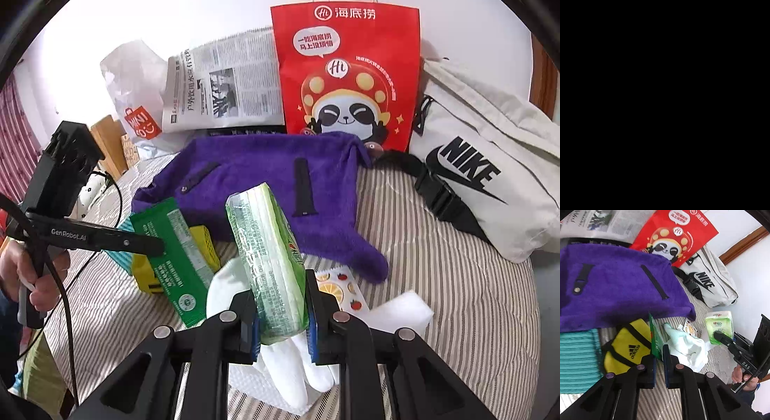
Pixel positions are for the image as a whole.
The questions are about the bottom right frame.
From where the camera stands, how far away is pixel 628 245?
0.799ft

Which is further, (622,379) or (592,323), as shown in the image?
(592,323)

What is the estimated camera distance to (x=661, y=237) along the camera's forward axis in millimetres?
245

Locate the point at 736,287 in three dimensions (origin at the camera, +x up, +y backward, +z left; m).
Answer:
(0.193, -0.525, -0.486)

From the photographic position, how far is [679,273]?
408mm

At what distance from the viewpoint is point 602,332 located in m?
0.137

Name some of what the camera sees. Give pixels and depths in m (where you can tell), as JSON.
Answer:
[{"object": "purple bag", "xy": [612, 282], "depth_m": 0.185}, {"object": "thin green packet", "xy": [655, 337]}, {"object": "yellow pouch", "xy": [626, 347], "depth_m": 0.135}]

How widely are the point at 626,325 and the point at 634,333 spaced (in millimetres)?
18

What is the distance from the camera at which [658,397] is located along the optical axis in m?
0.137

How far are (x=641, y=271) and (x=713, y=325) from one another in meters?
0.234

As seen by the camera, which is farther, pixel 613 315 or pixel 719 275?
pixel 719 275

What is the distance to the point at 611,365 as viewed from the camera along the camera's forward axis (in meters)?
0.100

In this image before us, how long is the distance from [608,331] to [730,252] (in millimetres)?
782

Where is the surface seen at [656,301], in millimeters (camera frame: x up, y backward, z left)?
(33, -244, 20)

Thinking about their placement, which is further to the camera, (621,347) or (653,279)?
(653,279)

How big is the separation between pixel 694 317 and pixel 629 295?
0.685ft

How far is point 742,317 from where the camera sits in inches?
19.89

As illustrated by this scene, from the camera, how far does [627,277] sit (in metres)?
0.220
